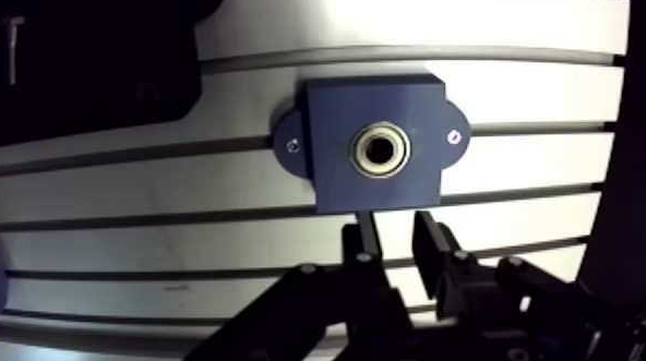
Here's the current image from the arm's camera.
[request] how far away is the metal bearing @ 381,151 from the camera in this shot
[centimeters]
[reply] 23.3 centimeters.
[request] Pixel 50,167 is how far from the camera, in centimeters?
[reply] 25.6 centimeters.
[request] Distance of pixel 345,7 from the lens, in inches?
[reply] Estimated at 8.5 inches.
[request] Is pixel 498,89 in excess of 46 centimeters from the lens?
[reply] no
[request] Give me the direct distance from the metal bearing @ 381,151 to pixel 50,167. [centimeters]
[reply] Roughly 23.0 centimeters in a straight line.
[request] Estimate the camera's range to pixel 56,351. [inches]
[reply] It's roughly 12.5 inches from the lens.
